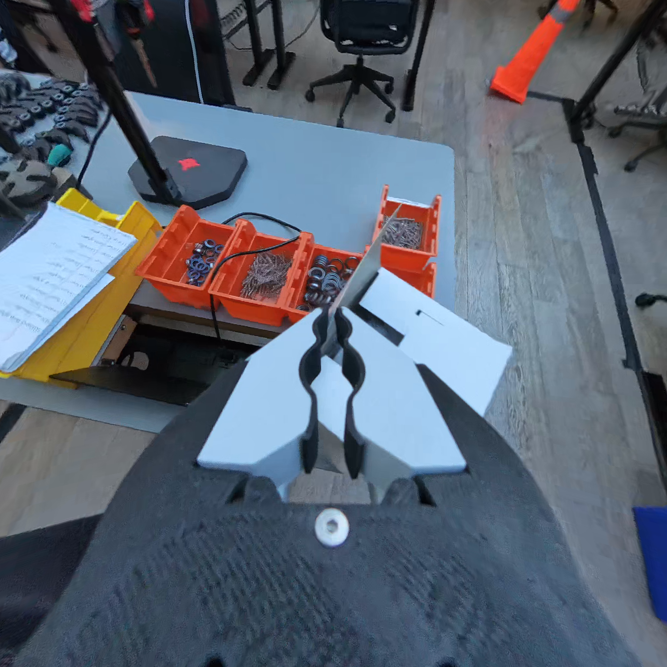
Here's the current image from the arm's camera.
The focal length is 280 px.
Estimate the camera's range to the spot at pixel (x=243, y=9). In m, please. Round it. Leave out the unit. 2.56
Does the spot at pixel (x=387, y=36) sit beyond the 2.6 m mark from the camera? no
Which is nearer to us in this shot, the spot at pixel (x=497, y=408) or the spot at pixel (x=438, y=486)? spot at pixel (x=438, y=486)
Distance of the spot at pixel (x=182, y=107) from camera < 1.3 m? yes
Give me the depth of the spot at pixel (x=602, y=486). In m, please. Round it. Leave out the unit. 1.07
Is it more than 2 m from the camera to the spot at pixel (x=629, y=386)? no
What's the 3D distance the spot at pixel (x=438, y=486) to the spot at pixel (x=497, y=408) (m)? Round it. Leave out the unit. 1.33
